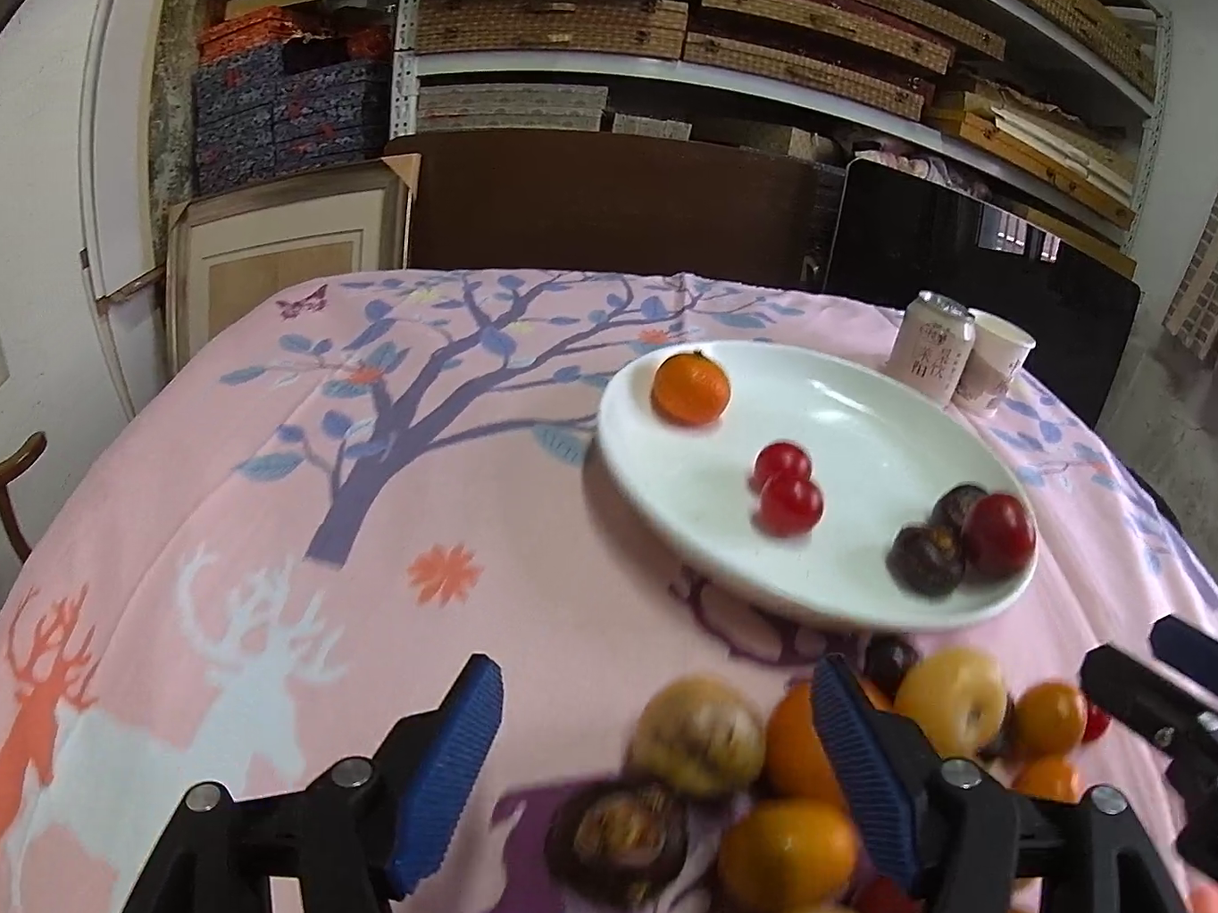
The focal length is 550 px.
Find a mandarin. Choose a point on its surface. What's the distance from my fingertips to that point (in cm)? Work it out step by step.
Where the fingertips would meet: at (653, 669), depth ≈ 13.1 cm
Mandarin: at (691, 388), depth ≈ 31.0 cm
Forward = object depth - fingertip depth = 31.0 - 13.1 = 17.9 cm
Right of the fingertips ≈ 2.1 cm
Down from the fingertips ≈ -11.4 cm
Distance = √(forward² + right² + down²) = √(17.9² + 2.1² + (-11.4)²) = 21.3 cm
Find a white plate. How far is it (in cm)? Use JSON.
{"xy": [852, 426], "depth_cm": 36.5}
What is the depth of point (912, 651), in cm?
19.2
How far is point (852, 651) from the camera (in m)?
0.227
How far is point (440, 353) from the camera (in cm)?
36.6
